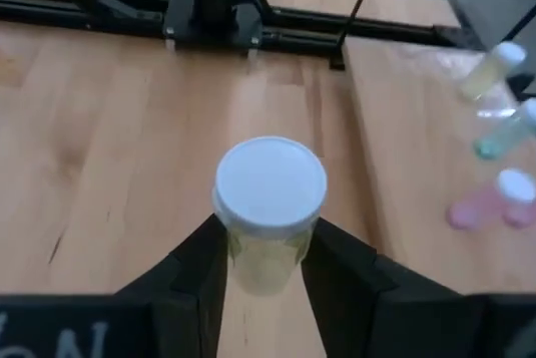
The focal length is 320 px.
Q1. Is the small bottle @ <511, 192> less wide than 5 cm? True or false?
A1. true

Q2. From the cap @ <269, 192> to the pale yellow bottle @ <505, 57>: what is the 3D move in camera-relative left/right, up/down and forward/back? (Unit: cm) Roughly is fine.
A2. 26 cm right, 12 cm up, 24 cm forward

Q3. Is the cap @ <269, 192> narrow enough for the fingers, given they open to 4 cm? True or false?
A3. true

